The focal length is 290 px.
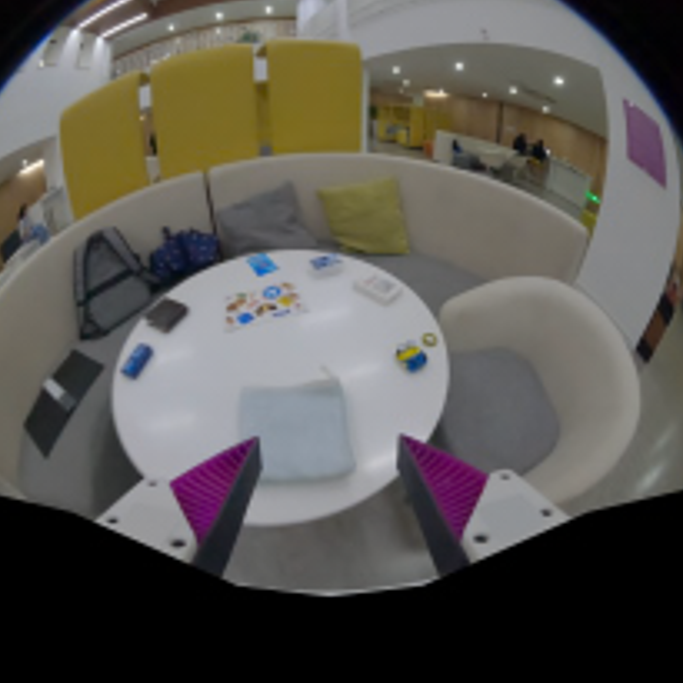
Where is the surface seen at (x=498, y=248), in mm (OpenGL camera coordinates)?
(754, 438, -1199)

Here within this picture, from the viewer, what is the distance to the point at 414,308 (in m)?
0.745

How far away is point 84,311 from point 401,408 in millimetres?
1330

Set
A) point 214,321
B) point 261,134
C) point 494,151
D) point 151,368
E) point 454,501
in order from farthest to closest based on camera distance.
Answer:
point 494,151, point 261,134, point 214,321, point 151,368, point 454,501

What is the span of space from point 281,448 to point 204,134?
1.503 metres

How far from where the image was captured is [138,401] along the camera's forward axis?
519mm

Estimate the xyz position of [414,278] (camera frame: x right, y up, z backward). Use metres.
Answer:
(0.342, 0.292, -1.306)

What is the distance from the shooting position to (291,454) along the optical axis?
0.455m

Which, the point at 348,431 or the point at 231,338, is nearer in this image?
the point at 348,431

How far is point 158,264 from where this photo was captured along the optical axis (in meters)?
1.120

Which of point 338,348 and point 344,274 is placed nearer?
point 338,348

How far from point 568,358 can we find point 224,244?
157.5cm

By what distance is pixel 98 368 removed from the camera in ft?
2.766

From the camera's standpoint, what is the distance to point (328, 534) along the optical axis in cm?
94.2

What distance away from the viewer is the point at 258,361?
61.4 centimetres

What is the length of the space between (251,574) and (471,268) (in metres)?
1.702

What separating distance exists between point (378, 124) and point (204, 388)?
8793 millimetres

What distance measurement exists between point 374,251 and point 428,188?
17.10 inches

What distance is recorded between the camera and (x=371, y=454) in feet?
1.546

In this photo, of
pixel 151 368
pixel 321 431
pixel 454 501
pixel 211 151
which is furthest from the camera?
pixel 211 151

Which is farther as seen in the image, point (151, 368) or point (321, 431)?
point (151, 368)

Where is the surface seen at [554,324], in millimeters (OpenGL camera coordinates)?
(706, 48, -769)

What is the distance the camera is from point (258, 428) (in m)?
0.492
